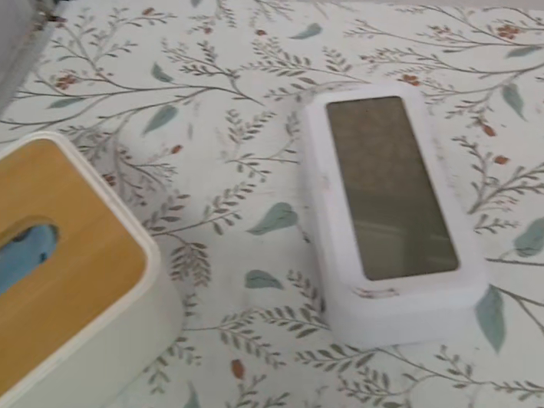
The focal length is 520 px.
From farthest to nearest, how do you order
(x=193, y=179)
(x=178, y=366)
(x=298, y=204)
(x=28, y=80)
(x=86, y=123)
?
1. (x=28, y=80)
2. (x=86, y=123)
3. (x=193, y=179)
4. (x=298, y=204)
5. (x=178, y=366)

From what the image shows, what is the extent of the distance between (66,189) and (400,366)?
19.0 cm

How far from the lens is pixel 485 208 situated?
30.1 cm

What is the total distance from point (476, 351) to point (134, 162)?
243 millimetres

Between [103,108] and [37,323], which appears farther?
[103,108]

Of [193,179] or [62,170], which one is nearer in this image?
[62,170]

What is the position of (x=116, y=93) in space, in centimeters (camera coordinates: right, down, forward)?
(-11.9, -8.0, 40.3)

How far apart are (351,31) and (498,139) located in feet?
0.485

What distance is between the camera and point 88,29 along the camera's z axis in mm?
454

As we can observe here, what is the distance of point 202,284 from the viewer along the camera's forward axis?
29.8 centimetres

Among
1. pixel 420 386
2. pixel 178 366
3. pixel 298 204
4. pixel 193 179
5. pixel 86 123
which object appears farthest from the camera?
pixel 86 123

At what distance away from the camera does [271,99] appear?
378 millimetres

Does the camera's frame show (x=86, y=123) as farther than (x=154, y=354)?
Yes

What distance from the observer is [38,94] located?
16.33 inches

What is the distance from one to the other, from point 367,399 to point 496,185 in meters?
0.148

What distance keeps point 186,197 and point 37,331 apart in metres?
0.130

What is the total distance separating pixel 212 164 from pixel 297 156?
0.189ft

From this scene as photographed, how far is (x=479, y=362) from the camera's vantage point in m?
0.253

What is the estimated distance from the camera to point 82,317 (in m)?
0.229

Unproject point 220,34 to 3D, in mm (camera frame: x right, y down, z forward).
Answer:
(-42, -131, 427)

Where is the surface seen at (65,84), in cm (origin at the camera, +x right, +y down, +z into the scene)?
(-16.2, -8.9, 41.7)

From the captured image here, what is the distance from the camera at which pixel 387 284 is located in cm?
23.0

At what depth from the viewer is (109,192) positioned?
26.7 cm
